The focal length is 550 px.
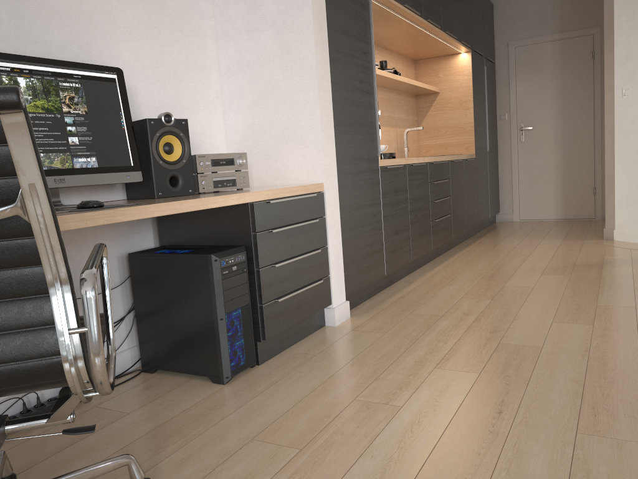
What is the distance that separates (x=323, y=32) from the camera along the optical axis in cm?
281

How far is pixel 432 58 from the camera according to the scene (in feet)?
18.9

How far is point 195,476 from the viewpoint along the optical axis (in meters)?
1.54

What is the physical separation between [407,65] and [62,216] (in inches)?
188

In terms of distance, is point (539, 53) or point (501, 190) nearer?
point (539, 53)

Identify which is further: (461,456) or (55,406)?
(461,456)

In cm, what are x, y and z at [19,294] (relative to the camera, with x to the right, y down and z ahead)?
(-56, 10, 103)

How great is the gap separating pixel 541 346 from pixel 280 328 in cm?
113

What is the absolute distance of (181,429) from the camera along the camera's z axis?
1838 millimetres

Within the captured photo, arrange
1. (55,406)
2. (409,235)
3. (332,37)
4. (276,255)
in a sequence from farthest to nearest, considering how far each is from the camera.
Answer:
(409,235) → (332,37) → (276,255) → (55,406)

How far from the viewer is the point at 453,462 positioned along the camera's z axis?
152cm

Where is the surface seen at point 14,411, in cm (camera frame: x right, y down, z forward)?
(-109, 62, 198)

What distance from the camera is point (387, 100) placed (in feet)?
16.9

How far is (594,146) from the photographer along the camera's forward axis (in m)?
6.27

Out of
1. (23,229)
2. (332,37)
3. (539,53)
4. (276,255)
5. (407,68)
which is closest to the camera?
(23,229)

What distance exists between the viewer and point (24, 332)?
3.40 feet

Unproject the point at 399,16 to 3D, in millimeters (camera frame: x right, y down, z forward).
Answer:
(588, -1624, 4028)

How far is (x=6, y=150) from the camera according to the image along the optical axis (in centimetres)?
94

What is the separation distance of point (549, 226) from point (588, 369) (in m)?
4.32

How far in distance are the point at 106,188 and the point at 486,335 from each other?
182 centimetres

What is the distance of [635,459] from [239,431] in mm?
1147

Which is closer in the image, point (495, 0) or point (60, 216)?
point (60, 216)

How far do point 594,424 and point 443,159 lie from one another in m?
3.29
